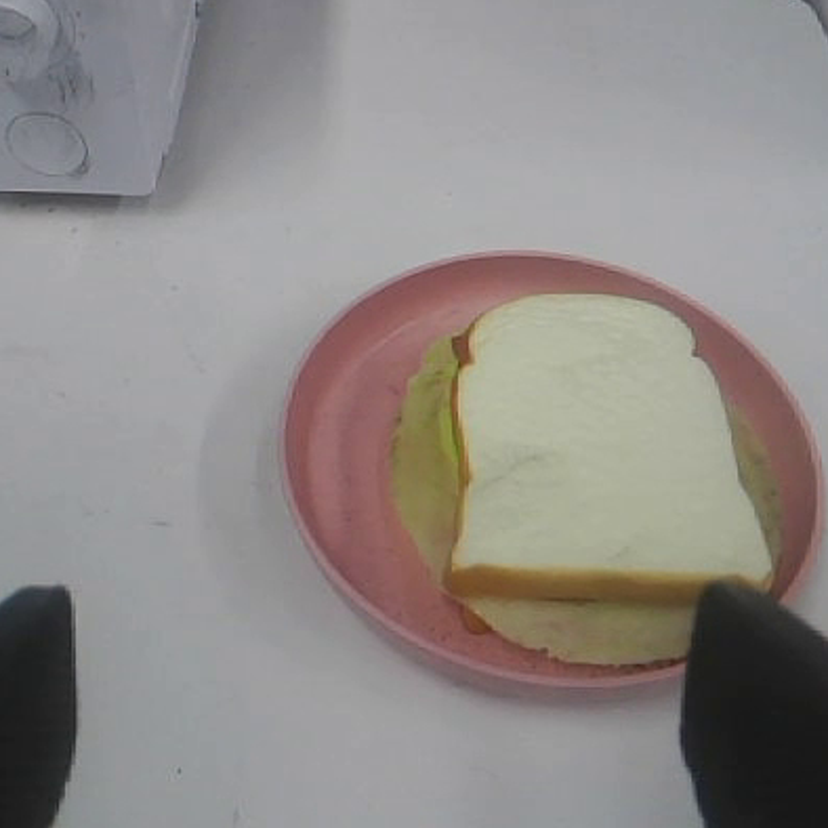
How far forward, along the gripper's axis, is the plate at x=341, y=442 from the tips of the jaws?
29 cm ahead.
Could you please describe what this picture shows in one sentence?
A sandwich-like stack topped with a slice of white bread sits on a round pink plate on a white surface, with dark gripper tips at the lower edges and part of a pale grey object in the top left corner.
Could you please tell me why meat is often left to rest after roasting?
Resting helps the meat hold on to its juices when it is sliced.
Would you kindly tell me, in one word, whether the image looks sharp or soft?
Soft
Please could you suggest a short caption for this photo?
Sandwich on a pink plate
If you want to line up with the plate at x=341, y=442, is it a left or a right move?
Left.
